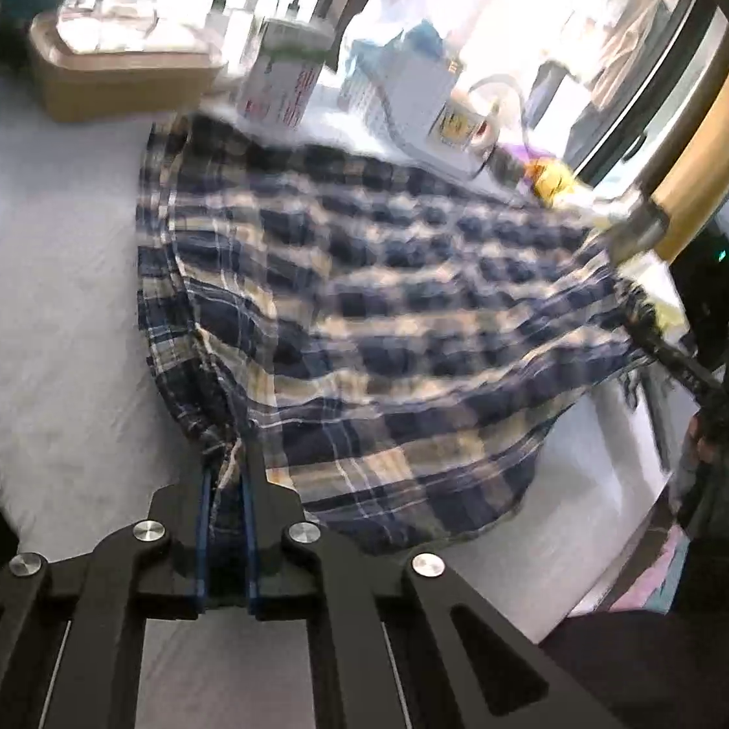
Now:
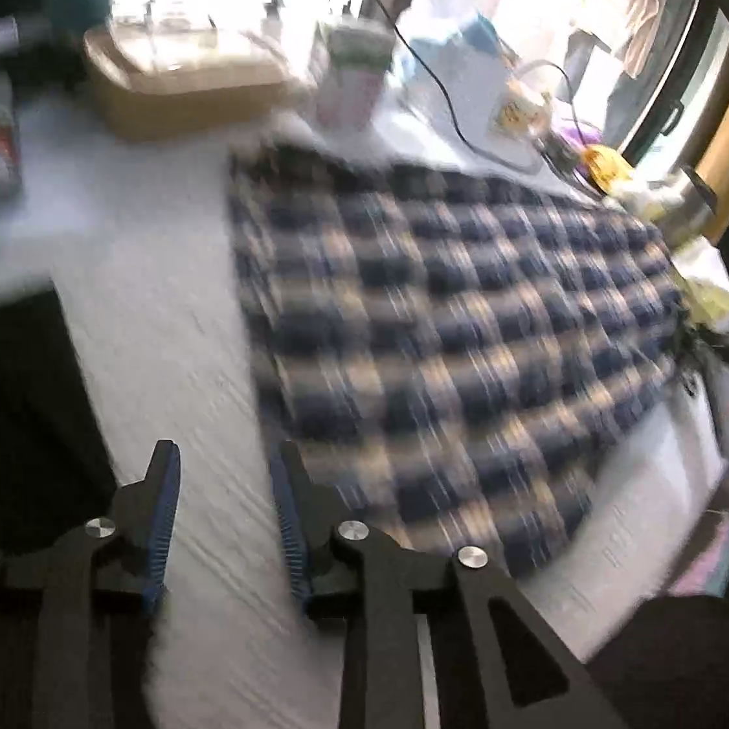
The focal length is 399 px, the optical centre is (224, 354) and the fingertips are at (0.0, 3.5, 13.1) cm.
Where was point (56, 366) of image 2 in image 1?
out of view
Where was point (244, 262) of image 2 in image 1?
[147, 222]
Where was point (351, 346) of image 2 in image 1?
[246, 300]
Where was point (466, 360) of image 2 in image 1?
[366, 323]
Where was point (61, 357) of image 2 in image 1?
out of view
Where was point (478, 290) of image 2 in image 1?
[386, 264]
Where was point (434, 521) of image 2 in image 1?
[330, 464]
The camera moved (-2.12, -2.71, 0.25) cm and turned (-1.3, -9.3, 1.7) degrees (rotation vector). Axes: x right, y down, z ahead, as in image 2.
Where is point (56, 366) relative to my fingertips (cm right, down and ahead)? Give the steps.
In image 1: out of view, so can't triangulate
Estimated depth ≈ 16.9 cm
Right of the camera ≈ -7.6 cm
Down from the camera ≈ 0.5 cm
From the fingertips = (right, down, depth) − fingertips = (-7.6, 0.5, 16.9) − (0.0, 3.5, 13.1) = (-7.6, -3.0, 3.8) cm
Between the fingers? no
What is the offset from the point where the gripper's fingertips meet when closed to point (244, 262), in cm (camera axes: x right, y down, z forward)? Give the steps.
In image 1: (147, 222)
Lens distortion: too large to triangulate
Estimated depth ≈ 21.4 cm
Right of the camera = (x − centre x) × depth / focal length = (244 − 224) × 21.4 / 399 = 1.1 cm
Down from the camera = (y − centre y) × depth / focal length = (262 − 354) × 21.4 / 399 = -4.9 cm
From the fingertips = (right, down, depth) − fingertips = (1.1, -4.9, 21.4) − (0.0, 3.5, 13.1) = (1.1, -8.4, 8.3) cm
Between the fingers? no
